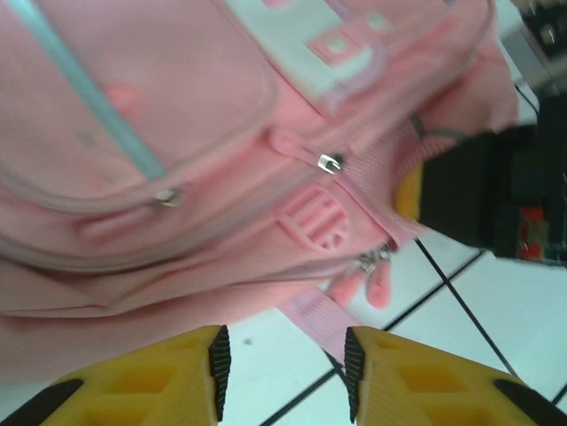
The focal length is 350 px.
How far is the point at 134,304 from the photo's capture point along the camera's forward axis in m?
0.16

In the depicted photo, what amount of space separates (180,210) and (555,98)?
161 mm

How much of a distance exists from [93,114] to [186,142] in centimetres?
4.5

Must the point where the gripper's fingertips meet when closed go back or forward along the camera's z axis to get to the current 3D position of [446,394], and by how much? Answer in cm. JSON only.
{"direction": "back", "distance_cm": 3.4}

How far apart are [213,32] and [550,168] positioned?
177 millimetres

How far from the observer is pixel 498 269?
25.3 cm

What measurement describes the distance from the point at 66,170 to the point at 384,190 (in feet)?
0.57

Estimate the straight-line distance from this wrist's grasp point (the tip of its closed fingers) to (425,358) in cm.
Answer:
3.6

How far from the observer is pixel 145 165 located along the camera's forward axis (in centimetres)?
16.4

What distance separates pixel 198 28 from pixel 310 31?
0.07m

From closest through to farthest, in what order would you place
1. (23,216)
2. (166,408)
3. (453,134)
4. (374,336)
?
(166,408), (374,336), (23,216), (453,134)

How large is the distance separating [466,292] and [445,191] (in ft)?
0.33

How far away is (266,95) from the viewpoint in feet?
0.63

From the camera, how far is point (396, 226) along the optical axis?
21.2 cm

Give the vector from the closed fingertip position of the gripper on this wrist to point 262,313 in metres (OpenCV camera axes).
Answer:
(-0.013, 0.024, 0.113)

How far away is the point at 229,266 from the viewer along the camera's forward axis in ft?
0.57

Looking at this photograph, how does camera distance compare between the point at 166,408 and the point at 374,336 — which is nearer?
the point at 166,408

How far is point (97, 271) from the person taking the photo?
6.13 inches

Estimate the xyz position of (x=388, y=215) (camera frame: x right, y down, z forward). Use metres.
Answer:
(0.065, 0.000, 0.213)

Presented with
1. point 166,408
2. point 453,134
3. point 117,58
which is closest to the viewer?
point 166,408

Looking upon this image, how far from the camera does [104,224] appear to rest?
0.15 meters

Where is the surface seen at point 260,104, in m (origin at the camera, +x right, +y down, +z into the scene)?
(-0.012, -0.060, 0.189)

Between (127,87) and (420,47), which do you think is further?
(420,47)

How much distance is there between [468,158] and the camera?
16.7 centimetres

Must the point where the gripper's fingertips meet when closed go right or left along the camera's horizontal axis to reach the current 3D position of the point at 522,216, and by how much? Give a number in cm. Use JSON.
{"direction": "right", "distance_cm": 9.4}

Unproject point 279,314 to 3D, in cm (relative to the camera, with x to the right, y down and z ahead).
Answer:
(-0.1, 5.9, 20.8)

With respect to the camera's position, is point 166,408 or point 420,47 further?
point 420,47
